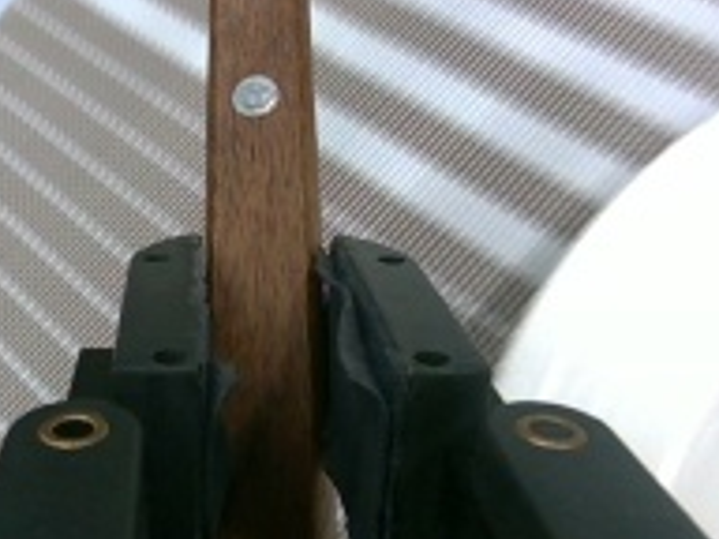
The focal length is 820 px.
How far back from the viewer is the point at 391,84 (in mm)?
207

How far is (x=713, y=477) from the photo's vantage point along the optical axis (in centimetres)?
13.7

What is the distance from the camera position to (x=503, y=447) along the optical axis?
0.07 m

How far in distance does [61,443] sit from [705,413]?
4.14 inches

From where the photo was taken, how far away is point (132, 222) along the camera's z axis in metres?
0.20

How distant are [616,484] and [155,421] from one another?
4.2 centimetres

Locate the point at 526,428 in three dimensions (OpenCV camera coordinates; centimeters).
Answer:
(1.5, 1.5, 7.9)

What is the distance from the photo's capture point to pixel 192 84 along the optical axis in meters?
0.22

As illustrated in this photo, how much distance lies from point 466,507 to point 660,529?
0.02 metres

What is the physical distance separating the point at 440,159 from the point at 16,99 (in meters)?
0.12

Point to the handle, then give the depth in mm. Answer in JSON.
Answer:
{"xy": [260, 245], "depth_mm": 105}

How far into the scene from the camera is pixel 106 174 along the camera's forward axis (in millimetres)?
209

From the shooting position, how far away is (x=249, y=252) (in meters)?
0.10

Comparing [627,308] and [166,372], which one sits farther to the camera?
[627,308]

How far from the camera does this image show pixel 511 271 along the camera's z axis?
18.1 cm

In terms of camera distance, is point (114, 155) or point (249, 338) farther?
point (114, 155)

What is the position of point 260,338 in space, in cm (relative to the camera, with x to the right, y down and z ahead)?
(-1.2, 0.9, 10.1)

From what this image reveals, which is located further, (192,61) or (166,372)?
(192,61)
